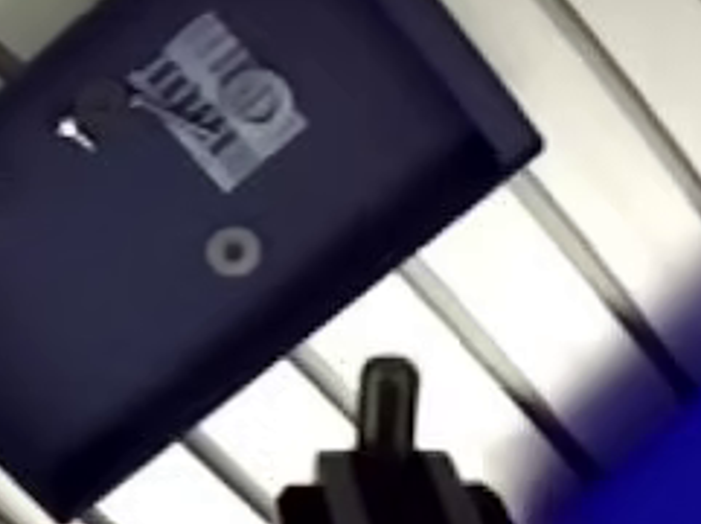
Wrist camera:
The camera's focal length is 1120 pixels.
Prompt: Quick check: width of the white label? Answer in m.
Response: Around 0.035 m, I'd say.

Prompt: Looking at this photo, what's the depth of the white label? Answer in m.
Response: 0.356 m or so.

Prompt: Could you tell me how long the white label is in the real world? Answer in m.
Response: Estimated 0.051 m.

